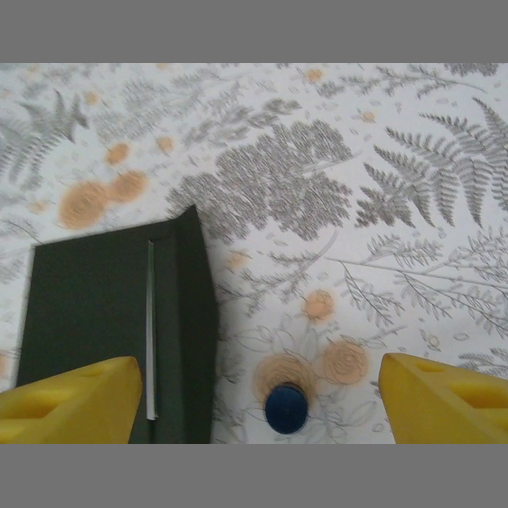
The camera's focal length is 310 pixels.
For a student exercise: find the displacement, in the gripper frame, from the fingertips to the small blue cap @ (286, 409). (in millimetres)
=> 16 mm right, 78 mm down, 48 mm forward
